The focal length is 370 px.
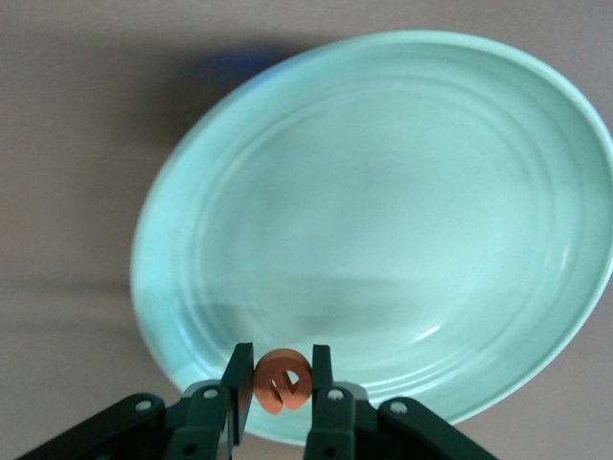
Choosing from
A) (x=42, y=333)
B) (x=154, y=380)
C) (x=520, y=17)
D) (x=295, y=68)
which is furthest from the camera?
(x=154, y=380)

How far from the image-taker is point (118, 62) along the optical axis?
0.419 feet

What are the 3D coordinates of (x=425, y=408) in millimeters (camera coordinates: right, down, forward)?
(35, 53, 110)

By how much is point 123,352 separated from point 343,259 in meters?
0.122

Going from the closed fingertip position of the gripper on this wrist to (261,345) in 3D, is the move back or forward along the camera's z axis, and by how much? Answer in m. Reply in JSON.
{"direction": "forward", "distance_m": 0.020}

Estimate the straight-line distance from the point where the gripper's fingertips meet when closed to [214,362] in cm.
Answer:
3.7

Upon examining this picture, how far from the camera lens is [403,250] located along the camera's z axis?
170 millimetres

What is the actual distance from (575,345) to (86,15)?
11.14 inches

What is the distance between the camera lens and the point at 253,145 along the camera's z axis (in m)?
0.137

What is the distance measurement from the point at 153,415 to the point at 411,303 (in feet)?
0.407

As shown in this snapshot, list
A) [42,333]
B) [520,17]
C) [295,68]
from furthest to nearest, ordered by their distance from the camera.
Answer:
[42,333] > [520,17] > [295,68]

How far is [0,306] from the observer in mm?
169

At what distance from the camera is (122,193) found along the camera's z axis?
15.0 centimetres

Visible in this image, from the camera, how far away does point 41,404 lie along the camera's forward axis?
200 mm

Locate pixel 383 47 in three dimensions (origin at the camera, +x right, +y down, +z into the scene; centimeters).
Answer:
(2.3, -5.7, 11.4)

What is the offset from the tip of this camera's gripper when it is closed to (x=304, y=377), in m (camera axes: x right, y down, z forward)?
(0.009, -0.004, -0.023)

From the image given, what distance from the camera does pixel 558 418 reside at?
0.806ft

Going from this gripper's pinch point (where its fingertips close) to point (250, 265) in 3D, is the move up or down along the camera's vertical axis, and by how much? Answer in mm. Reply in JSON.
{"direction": "up", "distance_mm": 44}

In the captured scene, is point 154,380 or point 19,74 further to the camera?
point 154,380

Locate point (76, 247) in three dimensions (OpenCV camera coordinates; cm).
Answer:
(-10.0, 0.7, 15.9)

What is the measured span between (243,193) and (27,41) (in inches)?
3.42

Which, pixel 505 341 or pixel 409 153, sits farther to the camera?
pixel 505 341

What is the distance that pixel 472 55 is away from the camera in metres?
0.117

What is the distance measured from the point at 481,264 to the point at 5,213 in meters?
0.209

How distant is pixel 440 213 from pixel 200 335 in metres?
0.122

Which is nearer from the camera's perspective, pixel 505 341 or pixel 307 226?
pixel 307 226

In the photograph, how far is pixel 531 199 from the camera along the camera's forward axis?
0.160 m
